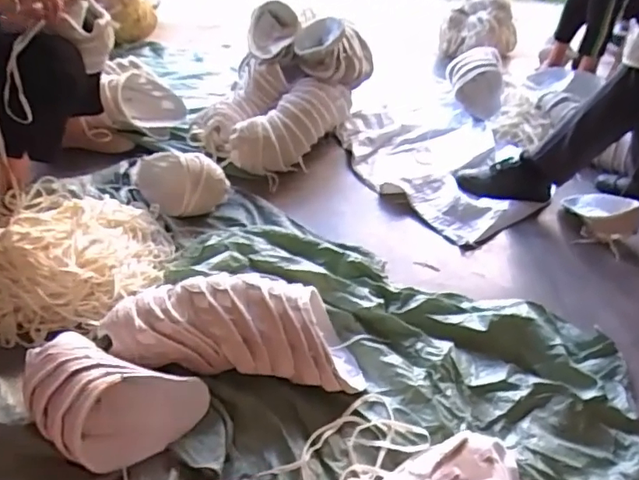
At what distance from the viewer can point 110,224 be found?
121.9 cm

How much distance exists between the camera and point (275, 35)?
1.611 metres

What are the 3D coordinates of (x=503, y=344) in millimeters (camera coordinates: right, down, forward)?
(366, 207, 1063)

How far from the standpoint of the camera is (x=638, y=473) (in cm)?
89.2

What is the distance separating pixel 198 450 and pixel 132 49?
146.4 centimetres

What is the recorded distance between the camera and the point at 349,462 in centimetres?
90.4

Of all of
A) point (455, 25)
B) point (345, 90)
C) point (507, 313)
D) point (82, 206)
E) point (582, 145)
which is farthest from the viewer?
point (455, 25)

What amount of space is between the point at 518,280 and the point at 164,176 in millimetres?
912

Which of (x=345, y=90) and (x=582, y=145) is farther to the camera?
(x=345, y=90)

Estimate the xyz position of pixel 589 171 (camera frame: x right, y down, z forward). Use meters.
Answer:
(0.829, -0.209, 1.621)

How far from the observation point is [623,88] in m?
1.233

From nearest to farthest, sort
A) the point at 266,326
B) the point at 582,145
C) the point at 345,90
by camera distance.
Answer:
1. the point at 266,326
2. the point at 582,145
3. the point at 345,90

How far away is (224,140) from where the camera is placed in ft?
4.715

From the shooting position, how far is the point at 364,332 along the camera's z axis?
110.1 cm

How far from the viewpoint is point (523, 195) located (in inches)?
60.29

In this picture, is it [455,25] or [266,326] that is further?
[455,25]

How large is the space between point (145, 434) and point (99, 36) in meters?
0.791

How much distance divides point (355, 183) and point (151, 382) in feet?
2.634

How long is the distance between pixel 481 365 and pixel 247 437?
46.5cm

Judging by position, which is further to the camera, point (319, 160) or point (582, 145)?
point (319, 160)

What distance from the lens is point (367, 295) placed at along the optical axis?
1.134 metres

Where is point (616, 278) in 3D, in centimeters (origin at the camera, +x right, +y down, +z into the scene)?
(74.3, 9.7, 132.0)

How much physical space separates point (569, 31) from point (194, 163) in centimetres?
142.6
